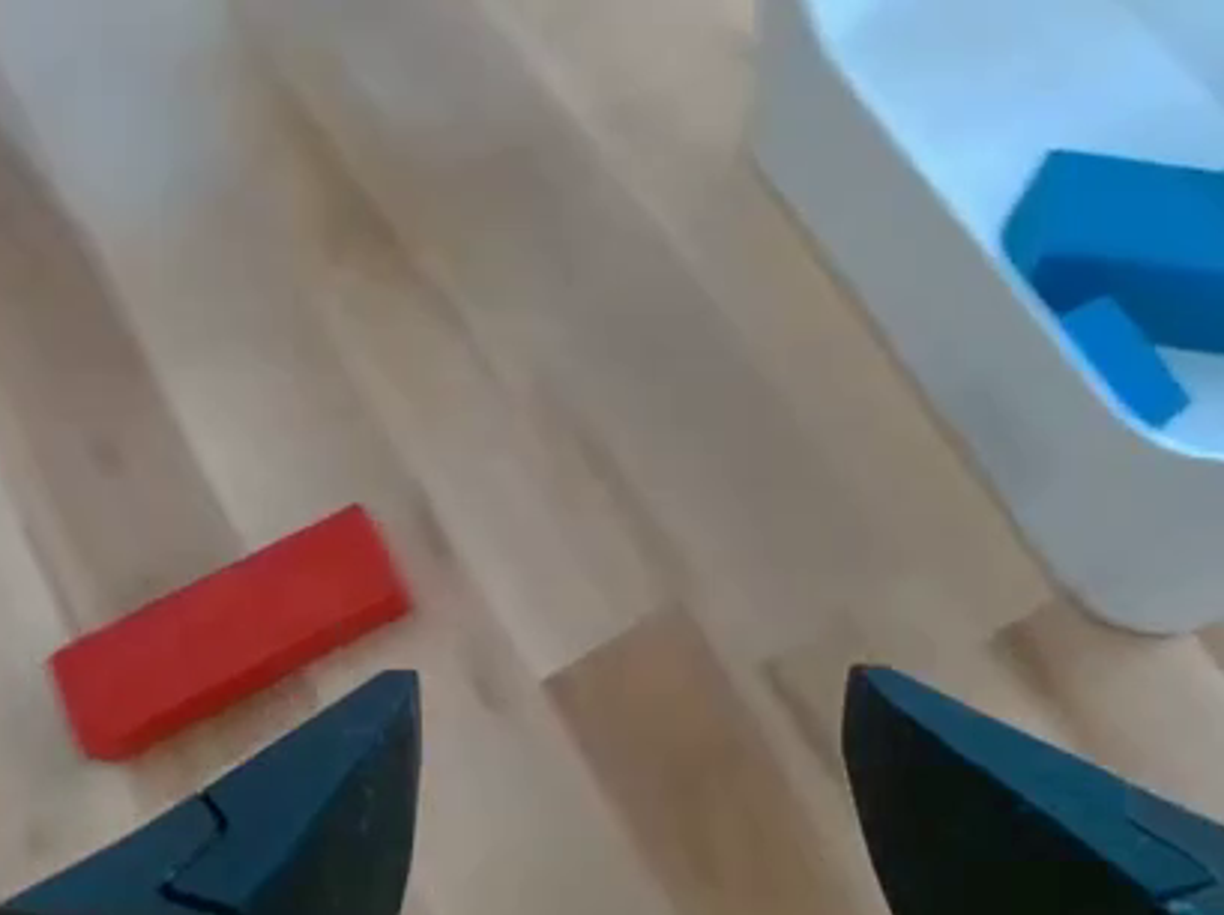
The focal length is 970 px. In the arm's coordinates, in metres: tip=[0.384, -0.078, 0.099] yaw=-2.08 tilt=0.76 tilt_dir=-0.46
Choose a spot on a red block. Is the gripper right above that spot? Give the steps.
Red block: at (297, 599)
Going straight down, the gripper lands at: (623, 822)
Error right in the image ~ -0.071 m
Error up in the image ~ 0.045 m
Image right, in the arm's axes = (cos(yaw), sin(yaw)) = (cos(-2.08), sin(-2.08)) = (-0.487, -0.873)
Image up, in the arm's axes = (-sin(yaw), cos(yaw)) = (0.873, -0.487)
Move = error right * image right + error up * image up = -0.071 * (-0.487, -0.873) + 0.045 * (0.873, -0.487) = (0.074, 0.040) m
Target = tip + move = (0.384, -0.078) + (0.074, 0.040) = (0.458, -0.038) m
Distance to move = sqrt(0.074**2 + 0.040**2) = 0.084 m
Lined up (within 0.02 m)? 0.084 >= 0.02, so no
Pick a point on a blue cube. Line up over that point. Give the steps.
Blue cube: at (1114, 345)
Going straight down, the gripper lands at: (623, 822)
Error right in the image ~ 0.110 m
Error up in the image ~ 0.099 m
Image right, in the arm's axes = (cos(yaw), sin(yaw)) = (cos(-2.08), sin(-2.08)) = (-0.487, -0.873)
Image up, in the arm's axes = (-sin(yaw), cos(yaw)) = (0.873, -0.487)
Move = error right * image right + error up * image up = 0.110 * (-0.487, -0.873) + 0.099 * (0.873, -0.487) = (0.033, -0.144) m
Target = tip + move = (0.384, -0.078) + (0.033, -0.144) = (0.417, -0.222) m
Distance to move = sqrt(0.033**2 + (-0.144)**2) = 0.148 m
Lined up before the move (within 0.02 m)? 0.148 >= 0.02, so no
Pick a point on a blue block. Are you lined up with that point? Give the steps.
Blue block: at (1186, 240)
Going straight down, the gripper lands at: (623, 822)
Error right in the image ~ 0.131 m
Error up in the image ~ 0.126 m
Image right, in the arm's axes = (cos(yaw), sin(yaw)) = (cos(-2.08), sin(-2.08)) = (-0.487, -0.873)
Image up, in the arm's axes = (-sin(yaw), cos(yaw)) = (0.873, -0.487)
Move = error right * image right + error up * image up = 0.131 * (-0.487, -0.873) + 0.126 * (0.873, -0.487) = (0.046, -0.176) m
Target = tip + move = (0.384, -0.078) + (0.046, -0.176) = (0.430, -0.254) m
Distance to move = sqrt(0.046**2 + (-0.176)**2) = 0.182 m
Lined up (within 0.02 m)? 0.182 >= 0.02, so no
